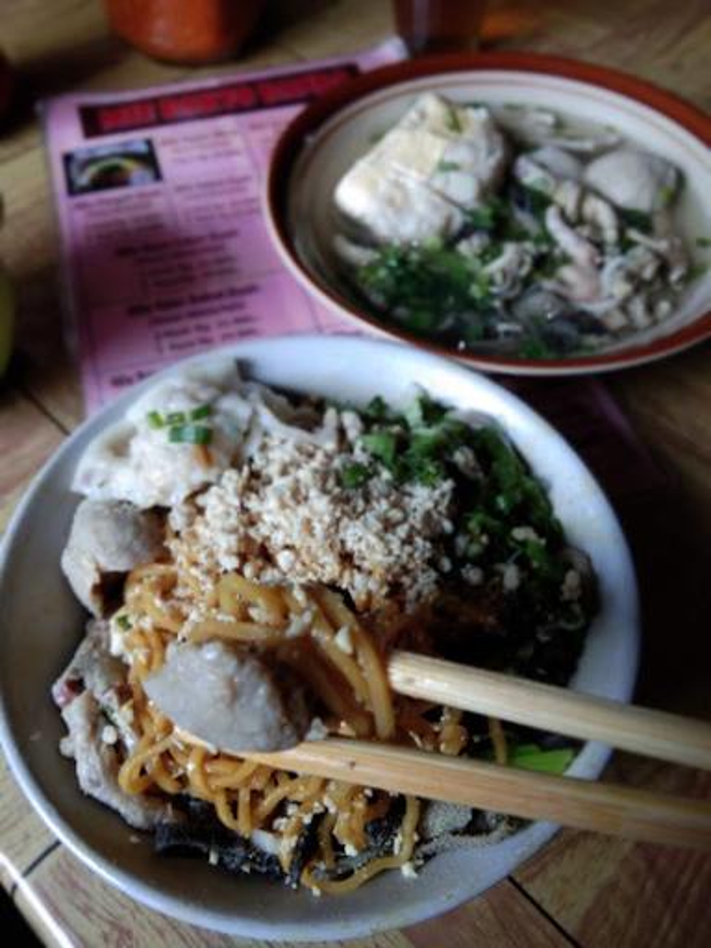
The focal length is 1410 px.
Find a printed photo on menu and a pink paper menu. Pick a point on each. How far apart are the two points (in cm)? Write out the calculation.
Printed photo on menu: pixel (112, 167), depth ≈ 63.1 cm
Pink paper menu: pixel (217, 245), depth ≈ 60.3 cm
Difference across the image ≈ 6.4 cm
Depth difference = 63.1 - 60.3 = 2.8 cm
Distance = √(difference across the image² + depth difference²) = √(6.4² + 2.8²) = 7.0 cm
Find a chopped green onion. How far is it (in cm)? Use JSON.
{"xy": [541, 758], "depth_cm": 42.3}
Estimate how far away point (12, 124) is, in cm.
66.3
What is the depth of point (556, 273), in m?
0.577
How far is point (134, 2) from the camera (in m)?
0.662
